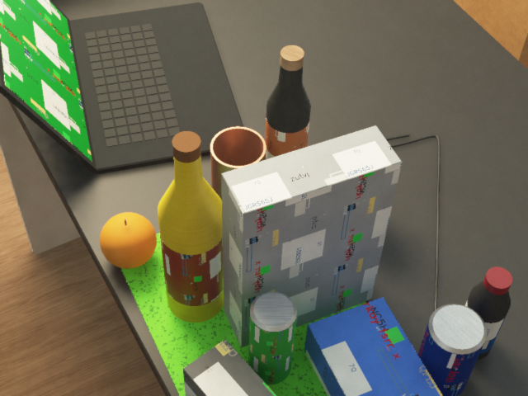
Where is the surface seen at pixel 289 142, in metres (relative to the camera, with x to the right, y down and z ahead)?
(0.036, -0.076, 1.199)

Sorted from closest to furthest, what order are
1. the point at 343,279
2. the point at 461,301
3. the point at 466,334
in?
the point at 466,334 → the point at 343,279 → the point at 461,301

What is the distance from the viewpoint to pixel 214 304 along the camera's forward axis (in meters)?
1.113

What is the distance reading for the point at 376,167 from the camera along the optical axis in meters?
0.937

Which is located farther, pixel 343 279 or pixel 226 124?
pixel 226 124

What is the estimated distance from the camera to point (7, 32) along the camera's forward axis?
47.58 inches

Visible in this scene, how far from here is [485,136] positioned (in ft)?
4.438

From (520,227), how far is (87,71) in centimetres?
70.9

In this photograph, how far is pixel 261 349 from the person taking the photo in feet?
3.311

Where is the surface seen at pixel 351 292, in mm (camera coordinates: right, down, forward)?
(112, 120, 1118)

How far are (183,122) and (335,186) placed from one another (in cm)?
46.9

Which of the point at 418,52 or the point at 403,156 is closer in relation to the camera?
the point at 403,156

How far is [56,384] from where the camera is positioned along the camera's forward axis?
5.901 ft

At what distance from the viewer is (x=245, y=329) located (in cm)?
107.5

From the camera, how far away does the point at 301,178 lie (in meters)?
0.924

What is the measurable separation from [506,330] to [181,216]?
46.1 centimetres

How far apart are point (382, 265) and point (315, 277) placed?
0.174m

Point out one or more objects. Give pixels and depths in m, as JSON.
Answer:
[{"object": "bottle", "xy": [191, 236], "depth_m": 0.983}]
